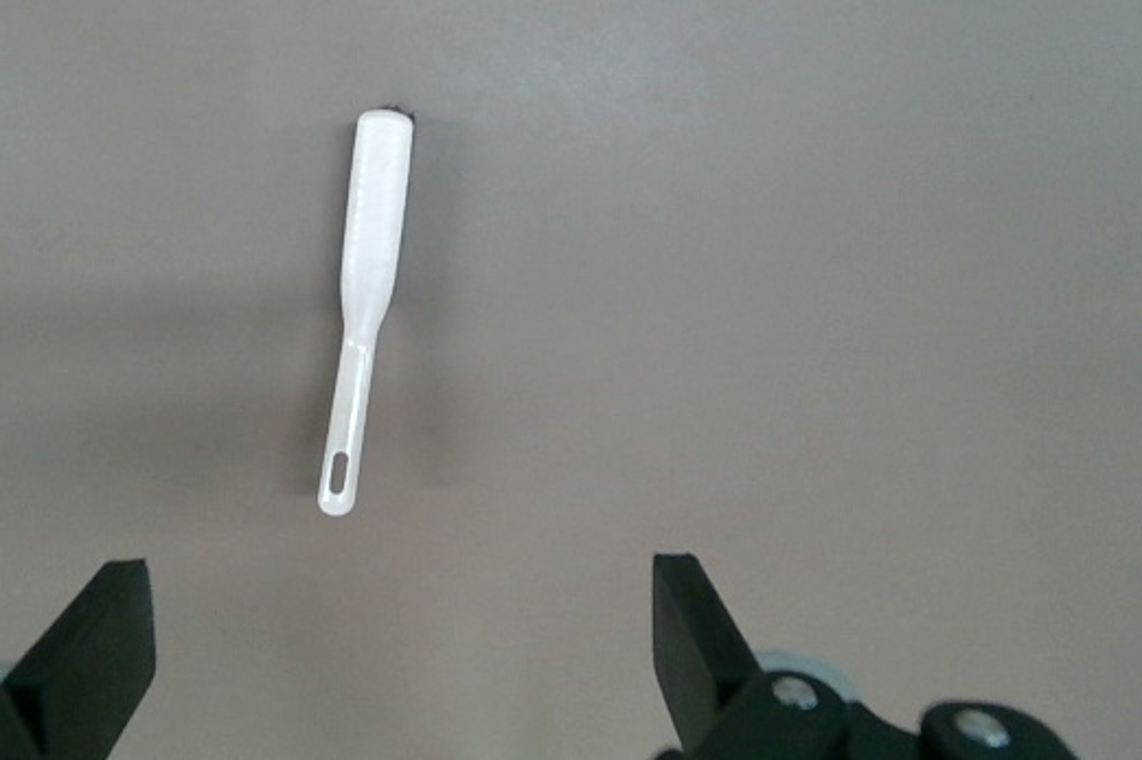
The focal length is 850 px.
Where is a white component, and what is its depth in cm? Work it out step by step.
Position in the image: (382, 128)
Edge pixels: (341, 514), (386, 109)
Size in the image = √((386 - 341)² + (514 - 109)²) = 407 px
Physical size ≈ 27.7 cm
Depth = focal length × physical size / size in the image = 850 × 27.7 / 407 = 57.9 cm
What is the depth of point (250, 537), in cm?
66.0
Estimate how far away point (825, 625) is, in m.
0.679
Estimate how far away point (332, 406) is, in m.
0.591
